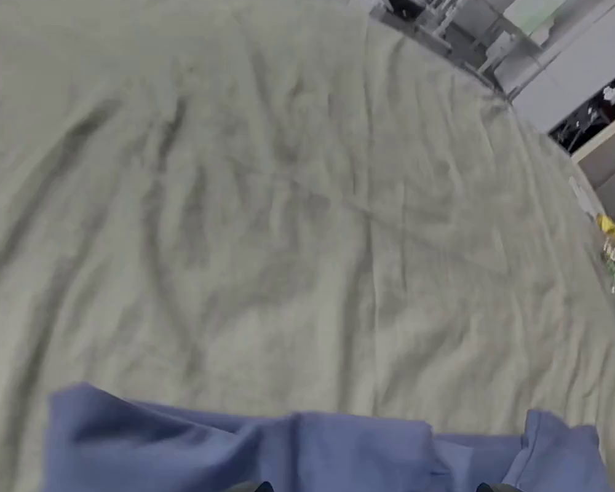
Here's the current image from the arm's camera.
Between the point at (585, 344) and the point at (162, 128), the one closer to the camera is the point at (162, 128).
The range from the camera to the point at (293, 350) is 21.1 cm.
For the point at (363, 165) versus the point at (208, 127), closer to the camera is the point at (208, 127).
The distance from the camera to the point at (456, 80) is 76.1 cm.
